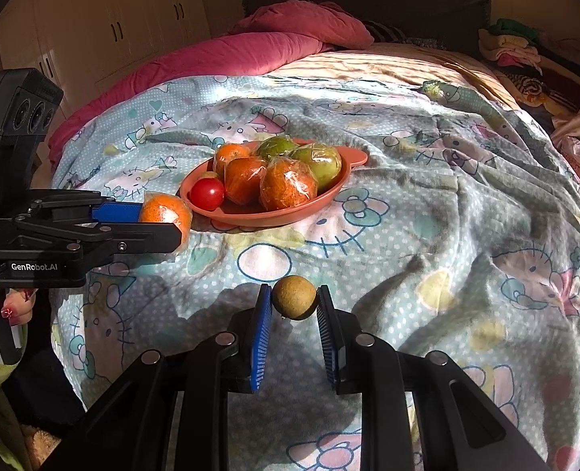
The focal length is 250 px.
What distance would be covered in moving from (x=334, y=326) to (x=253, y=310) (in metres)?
0.034

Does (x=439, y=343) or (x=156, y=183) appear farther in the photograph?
(x=156, y=183)

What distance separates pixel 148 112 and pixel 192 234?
0.367m

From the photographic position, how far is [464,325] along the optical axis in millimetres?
100

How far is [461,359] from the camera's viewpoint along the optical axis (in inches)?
3.70

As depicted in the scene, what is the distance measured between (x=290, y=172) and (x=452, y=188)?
0.123 meters

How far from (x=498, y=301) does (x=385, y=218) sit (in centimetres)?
9.7

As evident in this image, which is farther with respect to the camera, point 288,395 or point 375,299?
point 375,299

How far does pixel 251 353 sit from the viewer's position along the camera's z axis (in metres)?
0.076

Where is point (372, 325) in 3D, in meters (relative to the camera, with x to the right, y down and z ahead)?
(0.044, 0.049, 0.121)

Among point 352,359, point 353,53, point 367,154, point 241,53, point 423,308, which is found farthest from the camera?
point 353,53

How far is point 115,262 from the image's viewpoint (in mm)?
188

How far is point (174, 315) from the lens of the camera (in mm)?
146

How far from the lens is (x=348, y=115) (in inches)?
11.82

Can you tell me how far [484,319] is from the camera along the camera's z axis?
0.095 meters

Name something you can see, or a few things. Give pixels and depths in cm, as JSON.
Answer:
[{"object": "red tomato", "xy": [206, 194], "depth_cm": 19.1}, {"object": "orange plate", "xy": [329, 196], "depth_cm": 16.0}, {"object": "small round brown fruit", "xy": [294, 296], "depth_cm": 10.9}, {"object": "wrinkled Hello Kitty sheet", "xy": [476, 208], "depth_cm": 14.4}, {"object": "pink quilt", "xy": [256, 44], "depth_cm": 56.5}]

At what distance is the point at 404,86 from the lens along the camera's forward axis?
15.43 inches

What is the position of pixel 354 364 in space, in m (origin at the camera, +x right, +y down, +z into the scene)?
(0.021, 0.043, 0.072)
